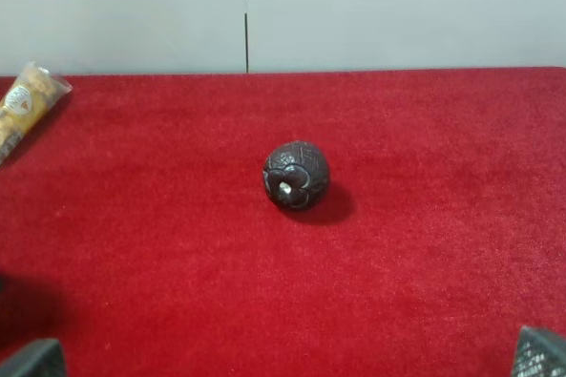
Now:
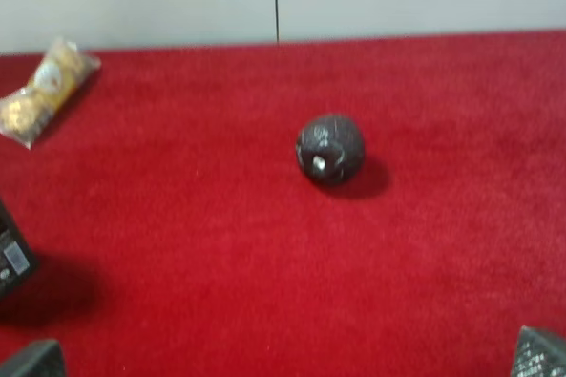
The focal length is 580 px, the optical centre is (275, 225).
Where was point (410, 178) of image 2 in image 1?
[373, 206]
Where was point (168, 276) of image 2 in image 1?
[133, 298]
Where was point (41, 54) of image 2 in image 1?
[12, 78]
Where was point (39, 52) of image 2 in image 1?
[10, 75]
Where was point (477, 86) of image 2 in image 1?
[437, 119]
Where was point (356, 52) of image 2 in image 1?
[322, 85]
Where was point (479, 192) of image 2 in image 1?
[438, 219]
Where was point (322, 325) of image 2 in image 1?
[286, 348]
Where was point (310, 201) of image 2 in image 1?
[276, 226]
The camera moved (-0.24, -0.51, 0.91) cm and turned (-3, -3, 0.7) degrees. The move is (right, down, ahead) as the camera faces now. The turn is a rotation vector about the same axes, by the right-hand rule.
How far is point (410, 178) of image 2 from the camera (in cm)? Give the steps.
In image 1: (373, 206)
Lens distortion: small
With the camera's turn undone = (373, 206) rotated by (3, 3, -0.7) degrees = (404, 174)
Disparity in x = 404 - 410 = -6 px, too small to triangulate
Depth: about 50.6 cm
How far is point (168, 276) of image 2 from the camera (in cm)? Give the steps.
In image 1: (133, 298)
Lens distortion: small
With the camera's turn undone = (133, 298) rotated by (3, 3, -0.7) degrees = (166, 268)
Disparity in y = 268 - 276 = -8 px, too small to triangulate
Depth: about 45.2 cm
